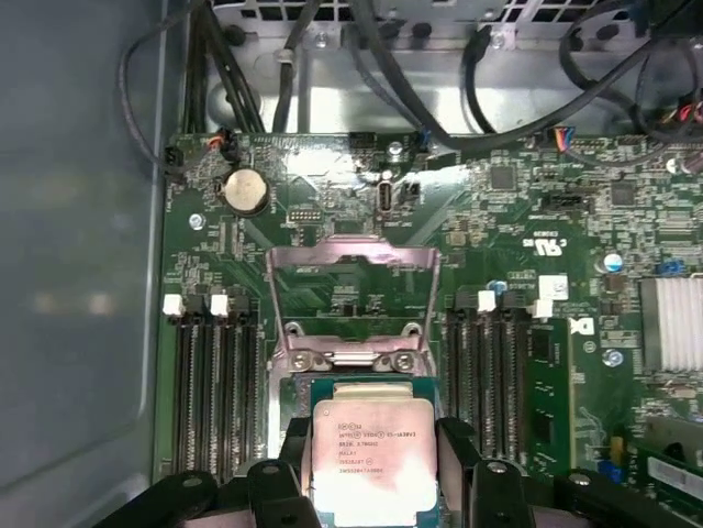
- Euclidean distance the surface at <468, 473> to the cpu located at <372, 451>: 4.6cm
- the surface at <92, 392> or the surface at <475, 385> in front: The surface at <92, 392>
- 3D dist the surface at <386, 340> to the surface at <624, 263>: 11.9cm
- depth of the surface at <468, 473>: 11.4cm
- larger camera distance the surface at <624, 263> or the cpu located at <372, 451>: The surface at <624, 263>
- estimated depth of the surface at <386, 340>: 20.0cm
